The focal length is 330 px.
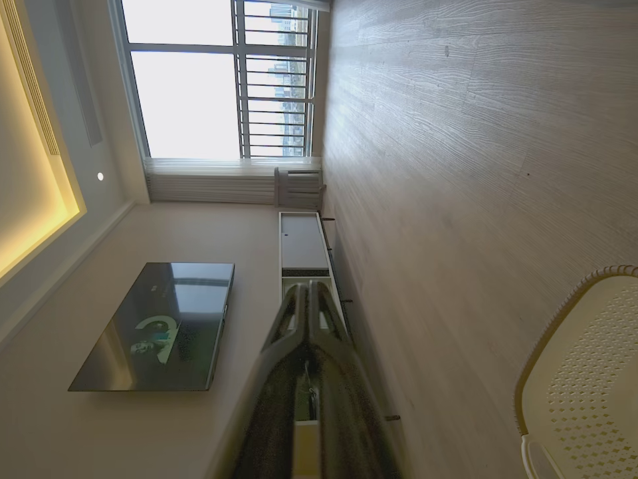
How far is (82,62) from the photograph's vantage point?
3029 mm

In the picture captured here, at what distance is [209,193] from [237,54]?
1556mm

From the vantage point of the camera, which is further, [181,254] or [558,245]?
[181,254]

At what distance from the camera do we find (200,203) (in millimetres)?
3908

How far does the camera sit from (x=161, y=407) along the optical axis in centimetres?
168.1

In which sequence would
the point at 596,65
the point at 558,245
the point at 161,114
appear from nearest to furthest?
the point at 596,65
the point at 558,245
the point at 161,114

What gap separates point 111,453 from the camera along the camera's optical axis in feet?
4.857

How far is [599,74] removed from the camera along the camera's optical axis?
0.509 metres

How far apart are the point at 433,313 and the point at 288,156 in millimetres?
3268

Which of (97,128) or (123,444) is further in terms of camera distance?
(97,128)

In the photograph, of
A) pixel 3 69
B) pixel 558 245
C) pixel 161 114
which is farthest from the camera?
pixel 161 114

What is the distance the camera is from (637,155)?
460mm

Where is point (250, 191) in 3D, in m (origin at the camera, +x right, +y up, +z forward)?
(-0.799, 0.556, 3.814)

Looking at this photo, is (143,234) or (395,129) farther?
(143,234)

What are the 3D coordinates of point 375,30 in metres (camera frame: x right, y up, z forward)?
(0.292, 1.077, 1.685)

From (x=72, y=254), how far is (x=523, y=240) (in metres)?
3.439

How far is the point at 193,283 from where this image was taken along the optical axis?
2.427 meters

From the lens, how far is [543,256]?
638 millimetres

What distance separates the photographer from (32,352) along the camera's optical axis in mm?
1980

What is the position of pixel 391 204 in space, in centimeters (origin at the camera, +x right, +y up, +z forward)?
(33.1, 15.8, 151.1)

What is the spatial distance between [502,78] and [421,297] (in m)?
0.733

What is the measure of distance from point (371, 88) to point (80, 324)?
2441 mm

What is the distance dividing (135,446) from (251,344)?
0.771 m
